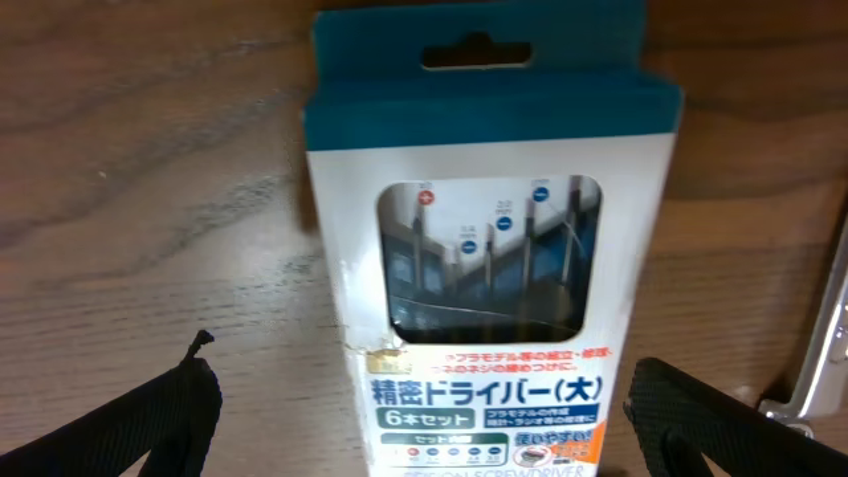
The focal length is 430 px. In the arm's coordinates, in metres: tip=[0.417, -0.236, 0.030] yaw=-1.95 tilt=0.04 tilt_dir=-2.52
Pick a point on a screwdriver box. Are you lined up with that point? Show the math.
Screwdriver box: at (490, 157)
Spot straight below the gripper: (417, 340)
Error right in the image ≈ 0.014 m
Error up in the image ≈ 0.049 m
Image right, in the arm's axes = (cos(yaw), sin(yaw)) = (cos(-1.95), sin(-1.95)) = (-0.370, -0.929)
Image up, in the arm's axes = (-sin(yaw), cos(yaw)) = (0.929, -0.370)
Move = error right * image right + error up * image up = 0.014 * (-0.370, -0.929) + 0.049 * (0.929, -0.370) = (0.040, -0.031) m
Target = tip + move = (0.417, -0.236) + (0.040, -0.031) = (0.457, -0.267) m
Length of the move = sqrt(0.040^2 + (-0.031)^2) = 0.051 m
Lined up (within 0.02 m)? 0.051 >= 0.02, so no
